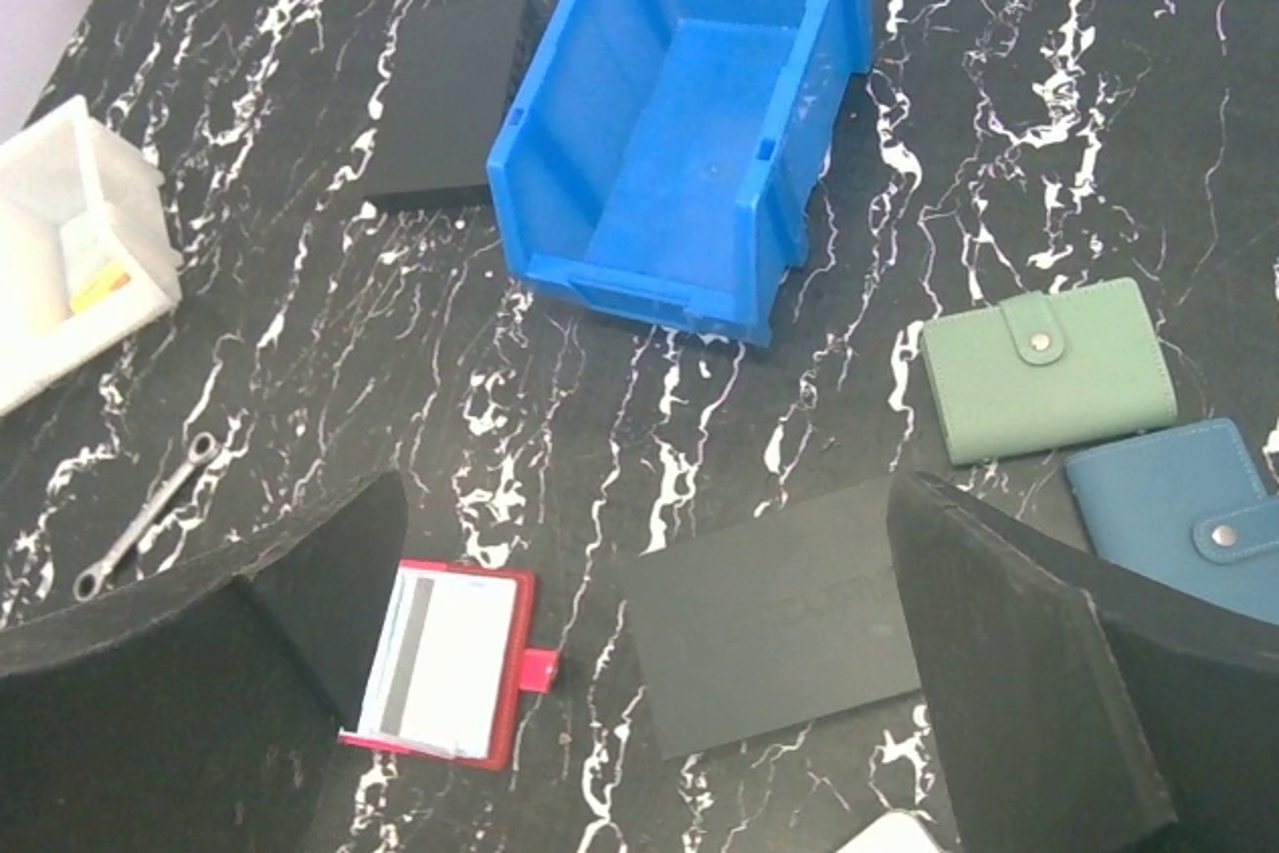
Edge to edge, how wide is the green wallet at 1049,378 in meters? 0.106m
